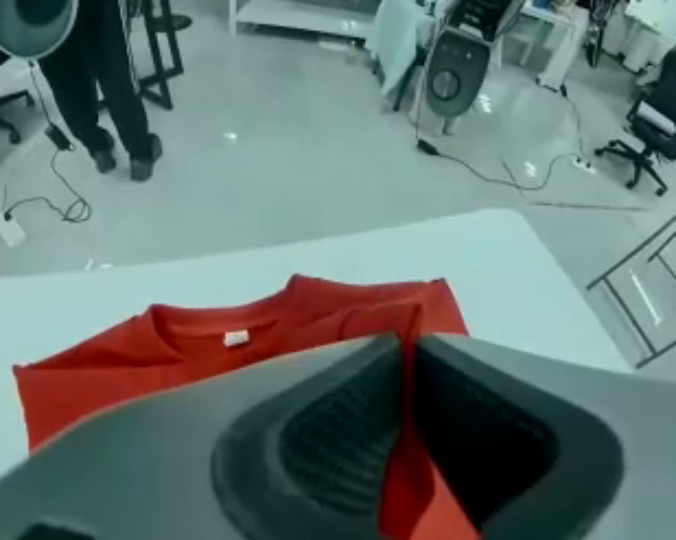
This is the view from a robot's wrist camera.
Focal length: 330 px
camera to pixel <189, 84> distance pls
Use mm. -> 1833 millimeters.
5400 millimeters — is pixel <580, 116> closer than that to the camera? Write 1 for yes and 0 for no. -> 1
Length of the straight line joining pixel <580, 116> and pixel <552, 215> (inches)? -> 66.4 inches.
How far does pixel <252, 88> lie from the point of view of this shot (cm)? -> 189.2 centimeters.
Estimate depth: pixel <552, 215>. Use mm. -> 1615 millimeters.
